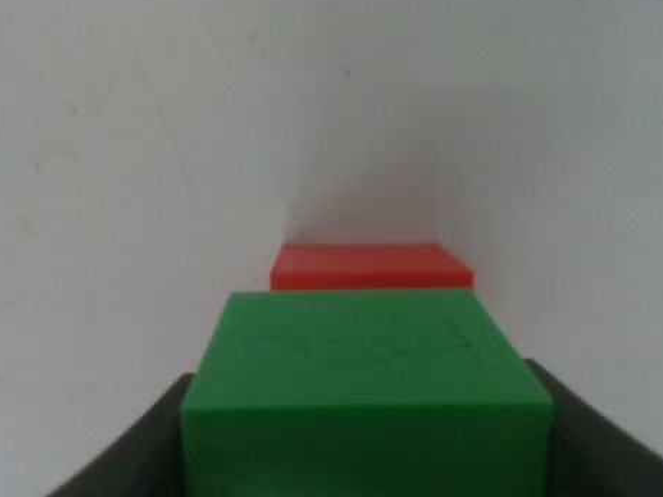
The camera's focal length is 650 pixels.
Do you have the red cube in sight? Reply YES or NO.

YES

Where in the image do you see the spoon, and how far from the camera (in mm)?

not found

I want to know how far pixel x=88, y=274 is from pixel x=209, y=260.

37 mm

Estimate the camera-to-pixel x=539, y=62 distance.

199 mm

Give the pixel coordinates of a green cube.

x=368, y=408

